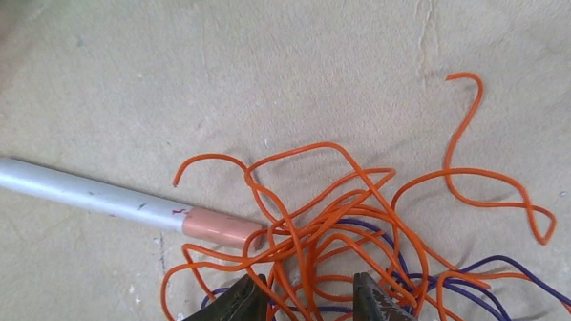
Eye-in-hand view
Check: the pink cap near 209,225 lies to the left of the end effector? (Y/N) Y
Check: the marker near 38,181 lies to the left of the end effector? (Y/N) Y
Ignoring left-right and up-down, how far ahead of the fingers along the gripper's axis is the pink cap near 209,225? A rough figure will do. Roughly 0.03m.
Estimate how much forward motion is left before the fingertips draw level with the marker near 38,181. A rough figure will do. About 0.04m.
